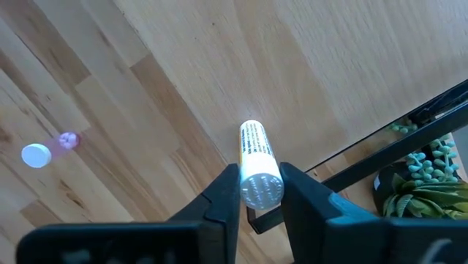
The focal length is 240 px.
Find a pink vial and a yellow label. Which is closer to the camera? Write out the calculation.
Pink vial: pixel (44, 149), depth ≈ 25.6 cm
Yellow label: pixel (257, 165), depth ≈ 9.4 cm
Comparison: 9.4 < 25.6
Closer: yellow label
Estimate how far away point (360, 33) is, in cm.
14.7
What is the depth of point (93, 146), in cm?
31.8
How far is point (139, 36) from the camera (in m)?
0.14
